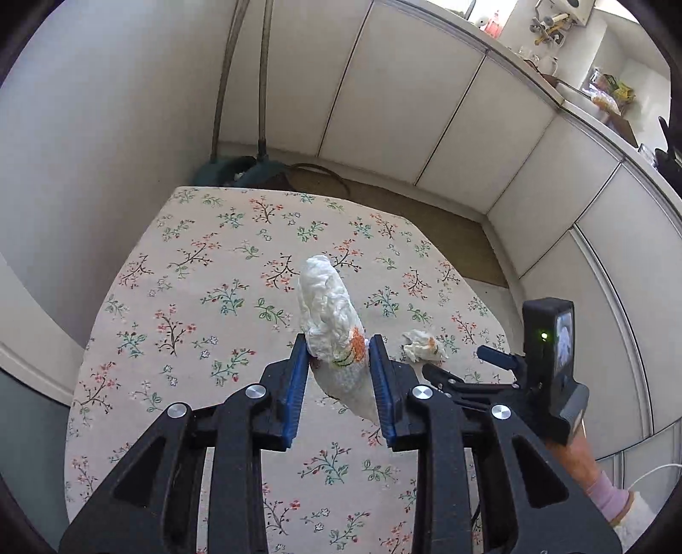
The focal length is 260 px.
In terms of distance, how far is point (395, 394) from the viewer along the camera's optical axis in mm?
78

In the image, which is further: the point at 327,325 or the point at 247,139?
the point at 247,139

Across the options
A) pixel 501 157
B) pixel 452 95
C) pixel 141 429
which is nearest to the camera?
pixel 141 429

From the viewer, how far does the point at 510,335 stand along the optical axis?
0.773 m

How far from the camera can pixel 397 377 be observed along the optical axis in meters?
0.090

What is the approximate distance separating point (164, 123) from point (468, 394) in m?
0.724

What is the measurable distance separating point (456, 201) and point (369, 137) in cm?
48.0

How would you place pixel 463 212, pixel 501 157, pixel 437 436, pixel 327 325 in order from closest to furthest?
pixel 437 436, pixel 327 325, pixel 501 157, pixel 463 212

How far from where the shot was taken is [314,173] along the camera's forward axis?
37.30 inches

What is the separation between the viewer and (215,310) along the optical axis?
269 millimetres

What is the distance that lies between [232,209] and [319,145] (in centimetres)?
62.0

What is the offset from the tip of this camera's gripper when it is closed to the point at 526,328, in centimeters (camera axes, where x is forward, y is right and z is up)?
(2.7, 13.8, -0.3)

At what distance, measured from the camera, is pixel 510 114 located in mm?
676

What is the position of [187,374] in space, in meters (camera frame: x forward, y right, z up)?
(0.220, -0.155, -0.097)

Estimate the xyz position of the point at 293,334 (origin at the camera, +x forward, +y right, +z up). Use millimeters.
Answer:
(286, -52, -62)

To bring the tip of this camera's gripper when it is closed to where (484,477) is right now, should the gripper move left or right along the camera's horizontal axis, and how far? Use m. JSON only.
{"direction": "right", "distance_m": 0.042}

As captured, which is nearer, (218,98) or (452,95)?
(218,98)

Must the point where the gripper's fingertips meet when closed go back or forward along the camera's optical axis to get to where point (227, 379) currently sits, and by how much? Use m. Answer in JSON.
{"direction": "forward", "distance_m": 0.102}

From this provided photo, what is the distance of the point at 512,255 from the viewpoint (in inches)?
34.93

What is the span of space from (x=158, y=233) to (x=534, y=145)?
124.1 cm

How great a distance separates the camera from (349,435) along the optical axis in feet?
0.771

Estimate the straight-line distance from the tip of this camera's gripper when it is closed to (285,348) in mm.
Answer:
160

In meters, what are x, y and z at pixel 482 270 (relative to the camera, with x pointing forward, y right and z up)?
(0.930, 0.558, 0.031)

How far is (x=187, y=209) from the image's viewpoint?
342 millimetres

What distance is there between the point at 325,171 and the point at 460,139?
0.535m

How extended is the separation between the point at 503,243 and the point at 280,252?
985mm

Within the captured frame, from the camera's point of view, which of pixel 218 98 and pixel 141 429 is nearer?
pixel 141 429
